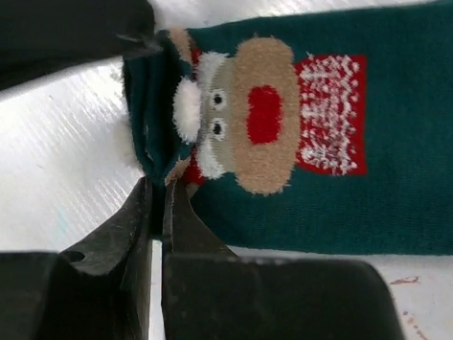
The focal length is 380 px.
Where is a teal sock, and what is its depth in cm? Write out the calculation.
Location: (315, 132)
Edges: (298, 15), (298, 250)
Span in the image = 250 - 15 = 235 px
Physical span: about 8.2 cm
Distance from the camera = focal length * physical span / span in the image = 380 * 8.2 / 235 = 13.3 cm
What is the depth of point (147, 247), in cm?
8.8
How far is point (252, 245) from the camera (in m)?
0.136
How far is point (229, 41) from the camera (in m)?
0.138
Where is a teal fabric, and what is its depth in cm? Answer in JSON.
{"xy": [411, 205], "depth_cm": 11.7}
